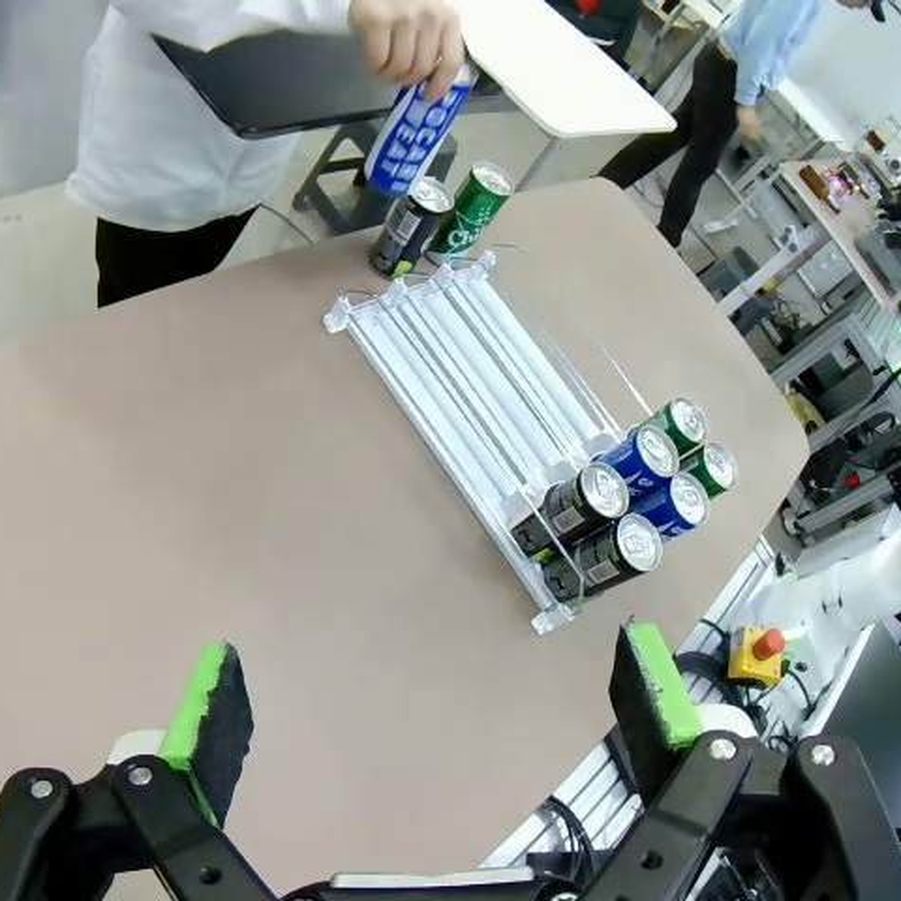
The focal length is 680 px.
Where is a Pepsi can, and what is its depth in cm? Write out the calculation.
Pixel: (644, 458)
Endpoints: (625, 437), (662, 485)
Size in the image = √((662 − 625)² + (485 − 437)²) = 61 px
Actual size ≈ 5.5 cm
Distance from the camera = focal length × actual size ÷ size in the image = 680 × 5.5 ÷ 61 = 61.3 cm
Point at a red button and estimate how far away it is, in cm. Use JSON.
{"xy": [768, 646], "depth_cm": 82.7}
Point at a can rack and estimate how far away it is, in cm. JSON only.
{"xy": [502, 408], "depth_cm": 72.3}
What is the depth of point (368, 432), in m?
0.647
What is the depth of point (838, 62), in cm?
264.2
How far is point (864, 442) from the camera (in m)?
2.277
